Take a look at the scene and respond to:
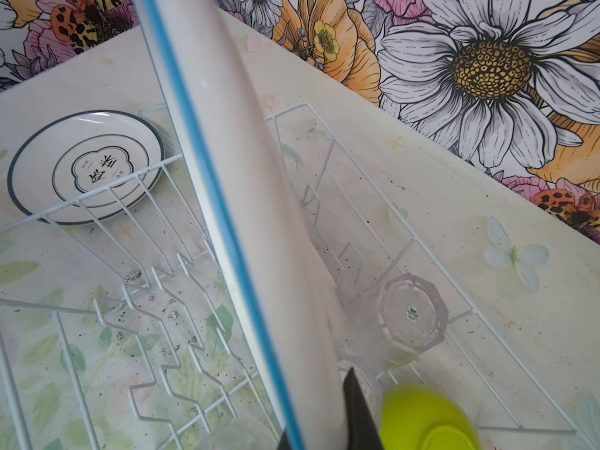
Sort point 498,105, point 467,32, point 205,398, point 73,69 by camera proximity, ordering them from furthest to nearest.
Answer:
point 73,69
point 498,105
point 467,32
point 205,398

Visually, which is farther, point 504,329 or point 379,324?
point 504,329

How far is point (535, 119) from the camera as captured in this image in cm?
37.8

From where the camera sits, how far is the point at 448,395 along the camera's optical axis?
0.307 m

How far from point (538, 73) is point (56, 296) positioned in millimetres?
651

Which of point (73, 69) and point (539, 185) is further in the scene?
point (73, 69)

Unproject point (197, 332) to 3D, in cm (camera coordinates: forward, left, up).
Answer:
(33.4, 11.6, -11.7)

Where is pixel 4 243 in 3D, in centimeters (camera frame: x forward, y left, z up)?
(37.4, 35.1, -2.0)

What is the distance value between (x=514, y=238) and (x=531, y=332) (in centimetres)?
13.4

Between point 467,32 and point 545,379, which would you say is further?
point 467,32

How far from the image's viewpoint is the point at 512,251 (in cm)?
39.4

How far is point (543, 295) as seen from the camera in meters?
0.365

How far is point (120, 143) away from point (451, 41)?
0.502 meters

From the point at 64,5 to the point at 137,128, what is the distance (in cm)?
28.8

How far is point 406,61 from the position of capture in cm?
45.0

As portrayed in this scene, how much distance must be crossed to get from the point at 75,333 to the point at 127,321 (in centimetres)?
5.1

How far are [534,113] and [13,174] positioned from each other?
70.5 centimetres

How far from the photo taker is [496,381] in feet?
1.034

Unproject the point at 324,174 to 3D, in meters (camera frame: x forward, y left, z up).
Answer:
(0.441, -0.042, 0.073)

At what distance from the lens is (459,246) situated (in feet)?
1.293

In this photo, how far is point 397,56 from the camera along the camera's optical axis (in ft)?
1.493

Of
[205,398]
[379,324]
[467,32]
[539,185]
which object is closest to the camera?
[379,324]

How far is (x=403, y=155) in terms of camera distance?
467 millimetres
